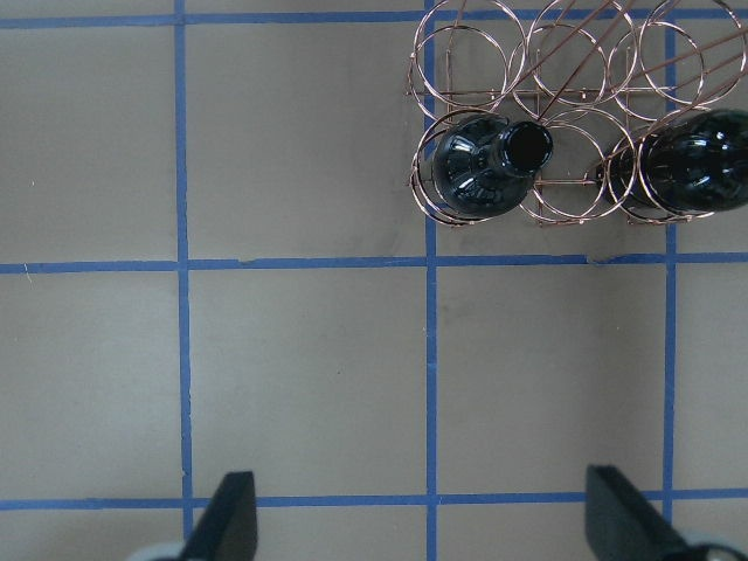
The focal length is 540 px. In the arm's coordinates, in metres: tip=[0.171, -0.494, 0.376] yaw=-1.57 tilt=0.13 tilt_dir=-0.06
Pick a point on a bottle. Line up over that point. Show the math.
Bottle: pixel (497, 151)
Where the gripper would land: (387, 348)
Error right in the image ≈ 0.055 m
Error up in the image ≈ 0.128 m
Image right, in the arm's axes = (cos(yaw), sin(yaw)) = (cos(-1.57), sin(-1.57)) = (0.001, -1.000)
Image up, in the arm's axes = (-sin(yaw), cos(yaw)) = (1.000, 0.001)
Move = error right × image right + error up × image up = 0.055 × (0.001, -1.000) + 0.128 × (1.000, 0.001) = (0.128, -0.055) m
Goal = tip + move = (0.171, -0.494) + (0.128, -0.055) = (0.299, -0.549) m
Length of the move = √(0.128² + (-0.055)²) = 0.139 m
Lined up already (within 0.02 m)? 0.139 ≥ 0.02, so no
